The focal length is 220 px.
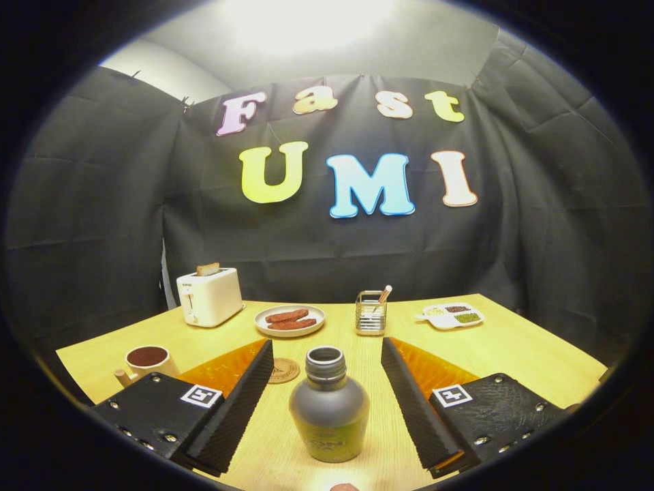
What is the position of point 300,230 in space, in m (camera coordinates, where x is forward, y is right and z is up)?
(0.883, -0.104, 0.067)

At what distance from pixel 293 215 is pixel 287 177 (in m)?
0.200

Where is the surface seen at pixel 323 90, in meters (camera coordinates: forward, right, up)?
(0.903, -0.022, 0.943)

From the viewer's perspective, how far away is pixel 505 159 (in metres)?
0.680

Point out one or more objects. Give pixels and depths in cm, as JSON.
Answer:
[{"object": "bottle", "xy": [329, 412], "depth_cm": 10.6}]

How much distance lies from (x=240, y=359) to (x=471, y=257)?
883 mm

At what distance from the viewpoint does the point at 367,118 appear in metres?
0.851

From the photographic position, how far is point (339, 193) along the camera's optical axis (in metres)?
0.854

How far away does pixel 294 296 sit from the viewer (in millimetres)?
880

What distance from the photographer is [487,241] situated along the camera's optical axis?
2.379 ft

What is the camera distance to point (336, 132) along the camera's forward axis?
877 mm

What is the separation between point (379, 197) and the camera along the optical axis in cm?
82.5

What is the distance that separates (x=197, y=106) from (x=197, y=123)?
24.7cm

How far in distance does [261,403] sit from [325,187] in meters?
0.829

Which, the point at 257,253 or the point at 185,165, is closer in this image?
the point at 257,253

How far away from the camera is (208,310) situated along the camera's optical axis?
0.552m

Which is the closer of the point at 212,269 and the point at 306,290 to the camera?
the point at 212,269

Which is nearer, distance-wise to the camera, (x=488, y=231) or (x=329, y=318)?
(x=329, y=318)
